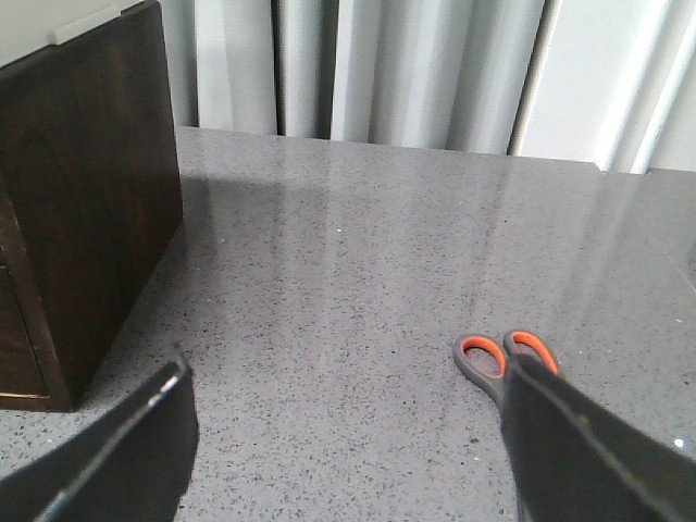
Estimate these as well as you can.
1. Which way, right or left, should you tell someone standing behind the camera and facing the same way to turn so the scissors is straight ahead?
right
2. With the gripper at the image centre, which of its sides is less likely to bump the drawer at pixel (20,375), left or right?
right
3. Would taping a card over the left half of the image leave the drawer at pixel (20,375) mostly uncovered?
no
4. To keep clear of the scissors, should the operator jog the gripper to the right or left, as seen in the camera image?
left
